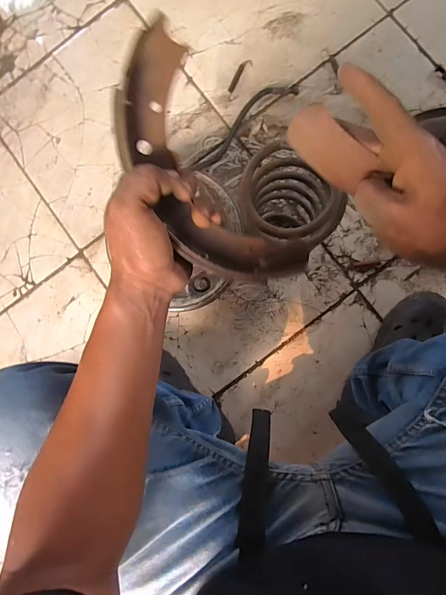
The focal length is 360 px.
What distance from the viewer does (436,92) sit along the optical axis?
0.69 meters

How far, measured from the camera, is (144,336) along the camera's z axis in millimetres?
279

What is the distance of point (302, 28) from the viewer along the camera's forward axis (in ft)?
2.36

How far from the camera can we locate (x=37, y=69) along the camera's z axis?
2.569 feet

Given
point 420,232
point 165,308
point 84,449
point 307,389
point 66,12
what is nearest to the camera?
point 420,232

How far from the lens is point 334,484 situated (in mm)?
367

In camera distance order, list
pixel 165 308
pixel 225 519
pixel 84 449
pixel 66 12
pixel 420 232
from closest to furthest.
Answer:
pixel 420 232 → pixel 84 449 → pixel 165 308 → pixel 225 519 → pixel 66 12

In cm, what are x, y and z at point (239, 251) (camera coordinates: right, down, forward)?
(1.6, -4.1, 32.1)

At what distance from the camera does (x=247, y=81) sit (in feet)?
2.38

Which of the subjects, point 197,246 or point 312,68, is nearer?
point 197,246

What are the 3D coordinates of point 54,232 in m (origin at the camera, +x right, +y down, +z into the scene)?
(-0.355, -0.138, 0.764)

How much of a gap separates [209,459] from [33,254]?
0.61m

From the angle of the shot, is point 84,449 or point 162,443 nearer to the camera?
point 84,449

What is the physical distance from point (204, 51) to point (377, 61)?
1.150 ft

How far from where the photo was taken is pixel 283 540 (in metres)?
0.34

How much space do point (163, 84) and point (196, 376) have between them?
0.55 meters

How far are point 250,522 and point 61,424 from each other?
20.5cm

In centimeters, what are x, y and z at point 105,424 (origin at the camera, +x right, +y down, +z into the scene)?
(-8.5, 9.2, 26.4)

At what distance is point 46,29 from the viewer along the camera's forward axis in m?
0.78

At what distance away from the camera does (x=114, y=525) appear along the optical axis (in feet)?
0.87

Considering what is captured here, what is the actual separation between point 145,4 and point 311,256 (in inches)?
24.82

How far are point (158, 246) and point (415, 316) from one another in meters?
0.54

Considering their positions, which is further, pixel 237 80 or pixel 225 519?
pixel 237 80
